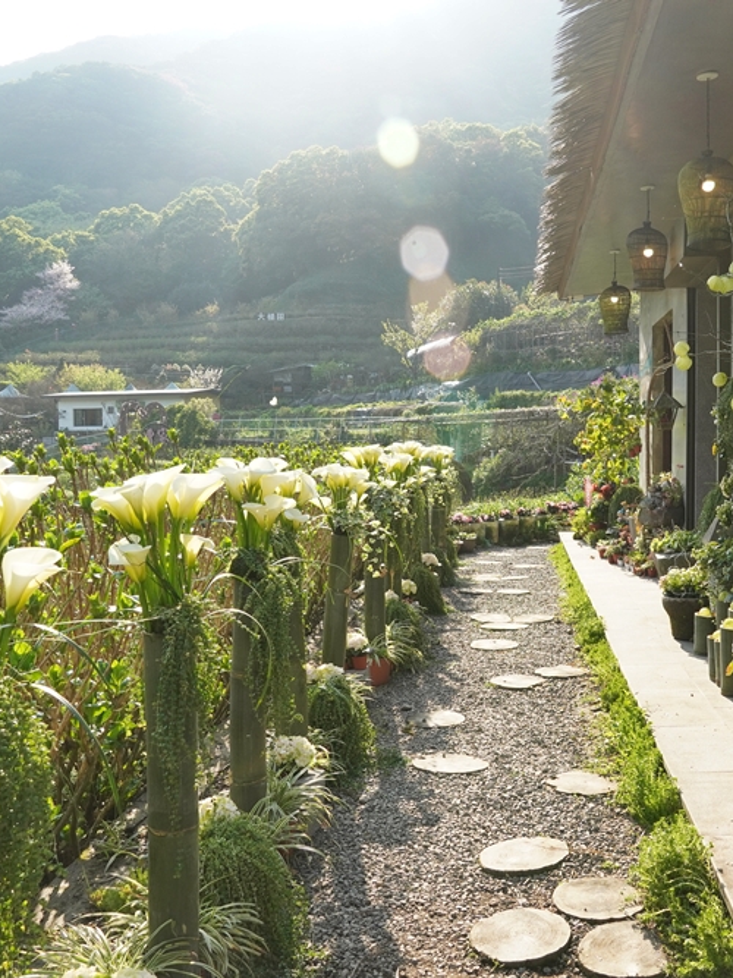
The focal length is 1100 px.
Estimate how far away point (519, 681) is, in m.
6.153
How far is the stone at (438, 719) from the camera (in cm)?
522.6
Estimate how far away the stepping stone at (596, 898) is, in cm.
315.1
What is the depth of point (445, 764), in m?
4.508
